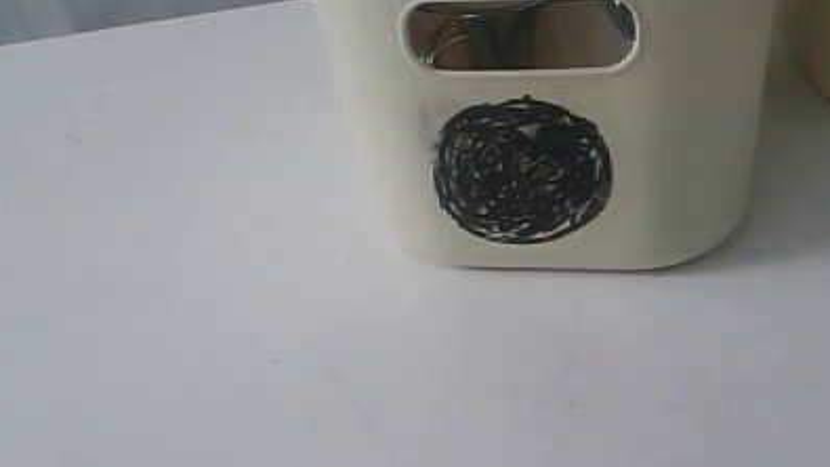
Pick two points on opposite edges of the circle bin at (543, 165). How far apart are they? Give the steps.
Actual size ≈ 16.0 cm
Edges: (333, 65), (765, 65)
Apparent size = 765 − 333 = 432 px
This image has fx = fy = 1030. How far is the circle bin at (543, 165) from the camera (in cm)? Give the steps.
Distance from the camera = focal length × actual size / apparent size = 1030 × 16.0 / 432 = 38.1 cm
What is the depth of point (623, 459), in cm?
35.6
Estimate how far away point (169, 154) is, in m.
0.569
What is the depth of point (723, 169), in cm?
40.5
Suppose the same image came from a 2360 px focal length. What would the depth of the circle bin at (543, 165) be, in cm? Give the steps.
Distance from the camera = focal length × actual size / apparent size = 2360 × 16.0 / 432 = 87.4 cm
